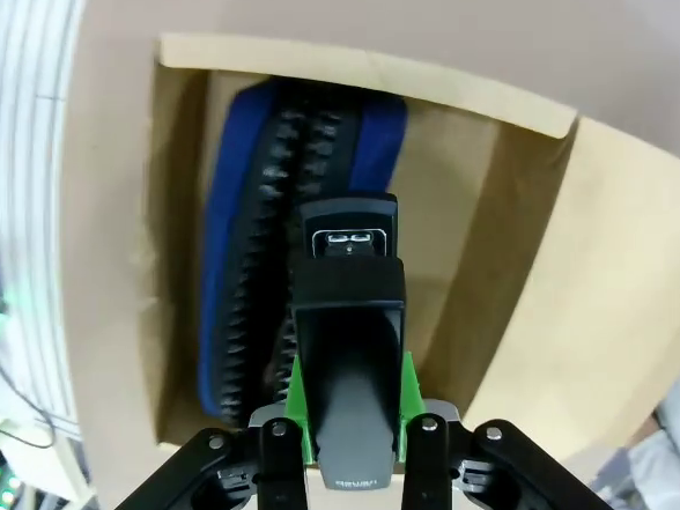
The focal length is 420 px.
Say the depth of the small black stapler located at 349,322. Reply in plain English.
The camera sees the small black stapler located at 349,322 at a depth of 9.2 centimeters.
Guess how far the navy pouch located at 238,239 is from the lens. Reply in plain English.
From the viewpoint of this photo, the navy pouch located at 238,239 is 17.2 centimeters away.
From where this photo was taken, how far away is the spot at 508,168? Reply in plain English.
In camera coordinates, the spot at 508,168 has a depth of 22.4 centimeters.
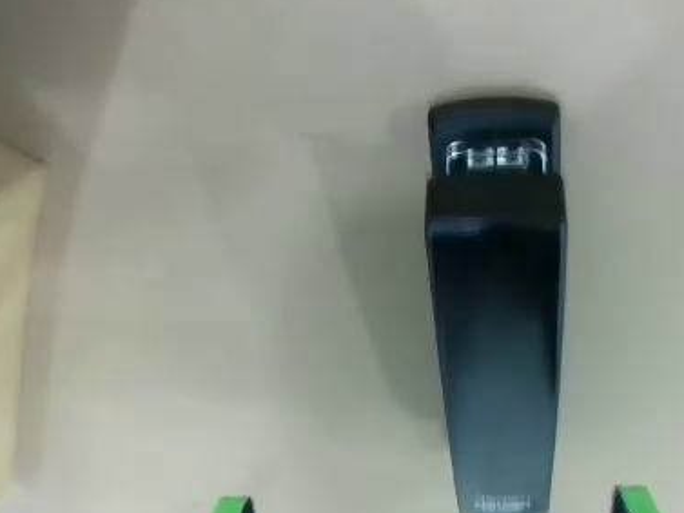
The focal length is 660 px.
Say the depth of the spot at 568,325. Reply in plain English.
The camera sees the spot at 568,325 at a depth of 18.1 centimeters.
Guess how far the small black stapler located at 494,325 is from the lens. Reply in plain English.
From the viewpoint of this photo, the small black stapler located at 494,325 is 13.1 centimeters away.
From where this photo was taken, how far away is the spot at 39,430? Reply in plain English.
In camera coordinates, the spot at 39,430 has a depth of 25.6 centimeters.
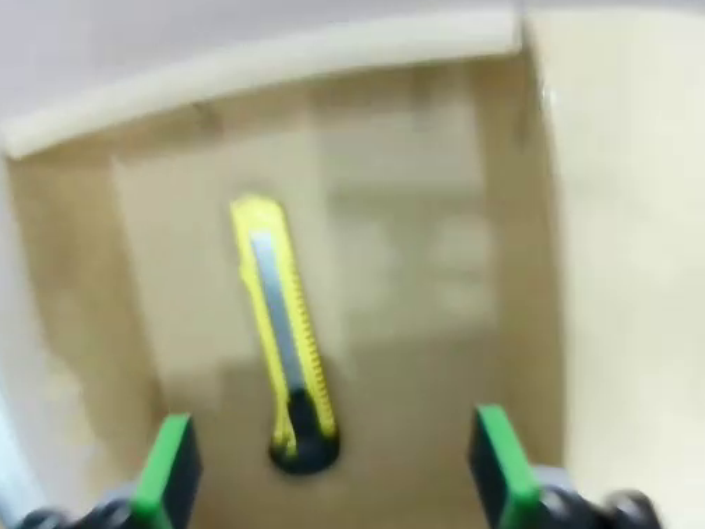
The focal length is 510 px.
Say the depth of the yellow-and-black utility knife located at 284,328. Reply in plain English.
The camera sees the yellow-and-black utility knife located at 284,328 at a depth of 23.9 centimeters.
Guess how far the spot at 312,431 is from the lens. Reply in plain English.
From the viewpoint of this photo, the spot at 312,431 is 24.6 centimeters away.
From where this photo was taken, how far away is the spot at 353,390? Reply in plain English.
In camera coordinates, the spot at 353,390 has a depth of 25.0 centimeters.
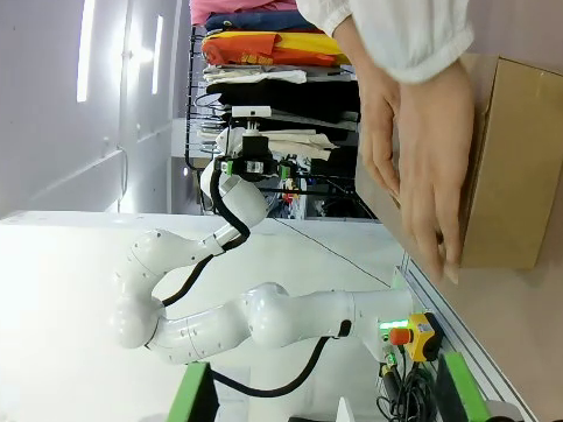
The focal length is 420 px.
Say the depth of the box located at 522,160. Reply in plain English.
The camera sees the box located at 522,160 at a depth of 31.1 centimeters.
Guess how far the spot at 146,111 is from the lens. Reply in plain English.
From the viewpoint of this photo, the spot at 146,111 is 511.4 centimeters away.
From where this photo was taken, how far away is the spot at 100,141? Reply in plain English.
In camera coordinates, the spot at 100,141 has a depth of 370.4 centimeters.
